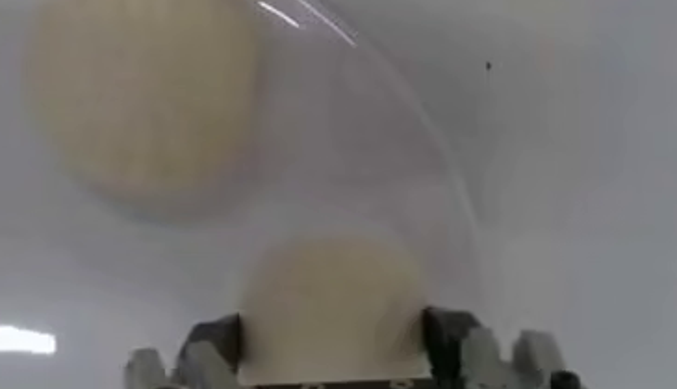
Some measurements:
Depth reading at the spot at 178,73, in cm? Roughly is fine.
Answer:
22 centimeters
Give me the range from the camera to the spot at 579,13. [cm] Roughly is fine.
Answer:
31 centimeters
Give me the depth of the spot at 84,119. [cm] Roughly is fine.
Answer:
22 centimeters
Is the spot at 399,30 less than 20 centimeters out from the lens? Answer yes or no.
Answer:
no
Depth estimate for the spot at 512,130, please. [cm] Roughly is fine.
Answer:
29 centimeters
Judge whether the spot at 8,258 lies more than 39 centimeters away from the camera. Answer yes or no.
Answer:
no
